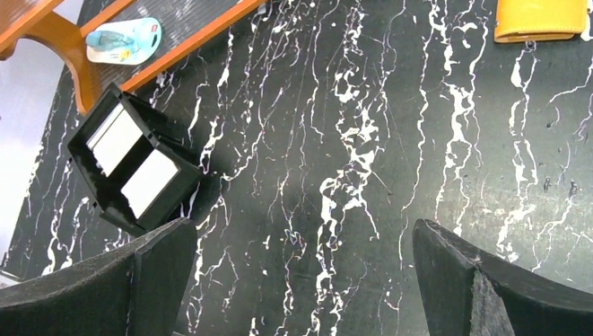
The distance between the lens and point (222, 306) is 18.4 inches.
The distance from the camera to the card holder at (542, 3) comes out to 14.4 inches.
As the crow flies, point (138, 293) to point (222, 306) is 15.3 inches.
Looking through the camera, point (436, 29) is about 16.9 inches away.
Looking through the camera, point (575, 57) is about 14.1 inches away.
